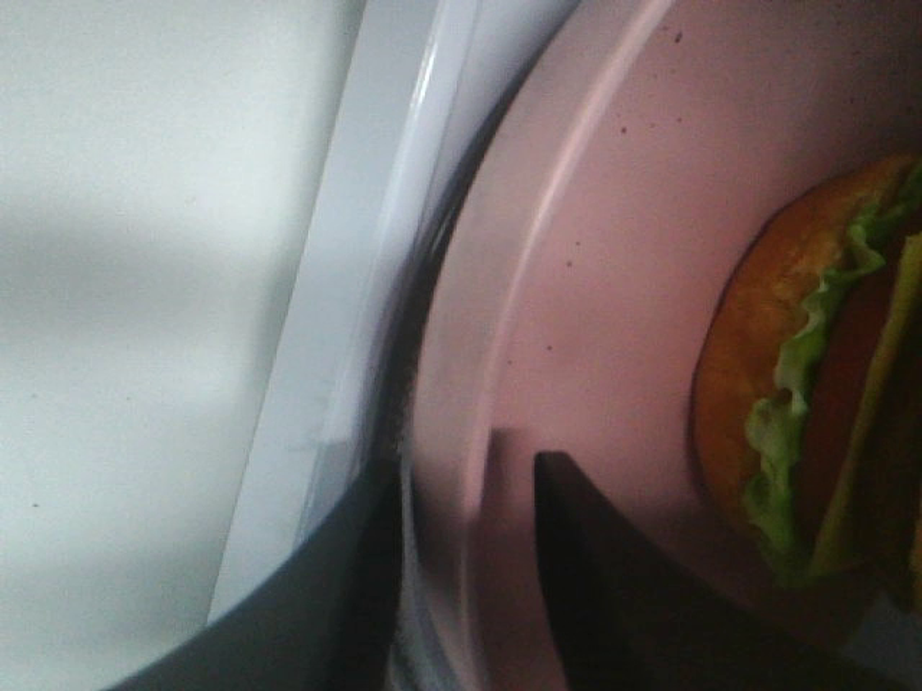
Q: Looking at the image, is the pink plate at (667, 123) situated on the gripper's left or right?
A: right
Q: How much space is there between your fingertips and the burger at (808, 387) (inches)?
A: 3.6
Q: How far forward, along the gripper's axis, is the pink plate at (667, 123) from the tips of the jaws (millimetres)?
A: 59
